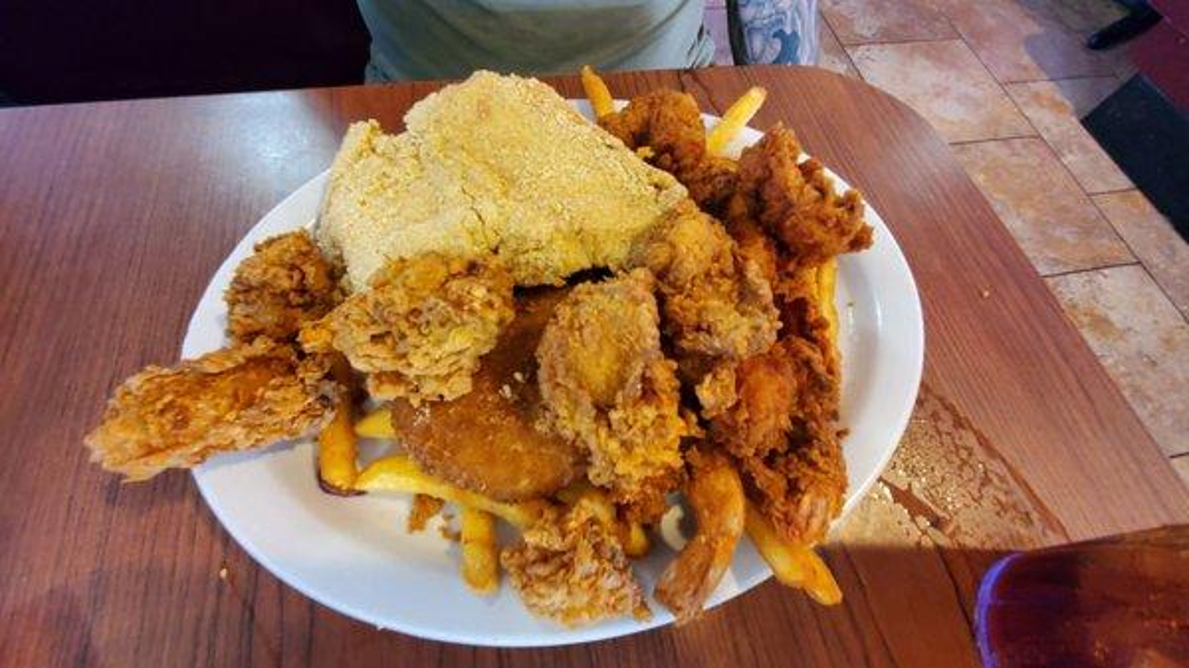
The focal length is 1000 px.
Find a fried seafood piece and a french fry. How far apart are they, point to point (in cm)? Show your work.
Fried seafood piece: at (213, 407), depth ≈ 39.2 cm
French fry: at (442, 490), depth ≈ 40.8 cm
Offset across the image ≈ 9.4 cm
Depth offset = 40.8 - 39.2 = 1.6 cm
Straight-line distance = √(offset across the image² + depth offset²) = √(9.4² + 1.6²) = 9.5 cm
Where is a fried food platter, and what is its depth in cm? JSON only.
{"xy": [427, 565], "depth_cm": 40.6}
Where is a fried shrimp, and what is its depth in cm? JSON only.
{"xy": [710, 536], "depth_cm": 37.5}
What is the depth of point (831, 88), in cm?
64.6
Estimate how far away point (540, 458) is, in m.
0.400
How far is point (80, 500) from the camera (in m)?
0.463
